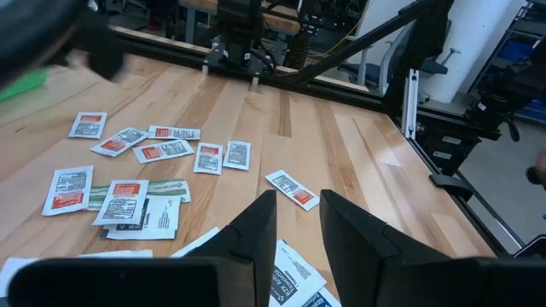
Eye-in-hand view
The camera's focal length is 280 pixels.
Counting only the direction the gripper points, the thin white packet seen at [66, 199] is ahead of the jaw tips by 11.0 cm.
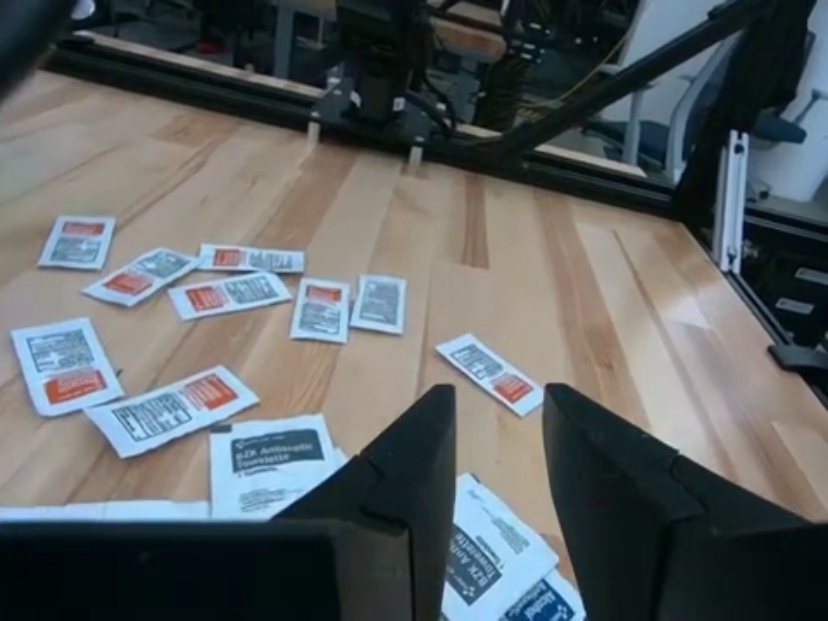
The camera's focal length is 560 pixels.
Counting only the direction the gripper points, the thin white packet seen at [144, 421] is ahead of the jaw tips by 10.6 cm.
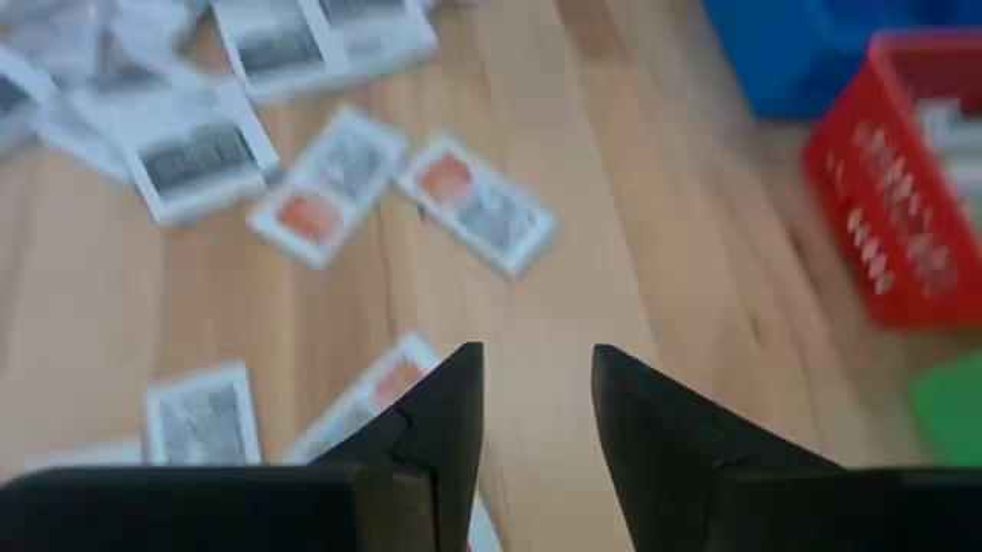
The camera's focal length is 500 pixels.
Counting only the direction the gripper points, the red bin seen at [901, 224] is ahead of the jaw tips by 8.4 cm.
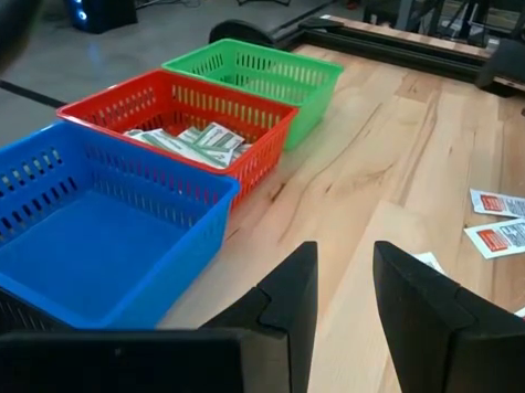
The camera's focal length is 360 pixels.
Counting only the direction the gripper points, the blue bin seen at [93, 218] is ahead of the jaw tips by 14.2 cm.
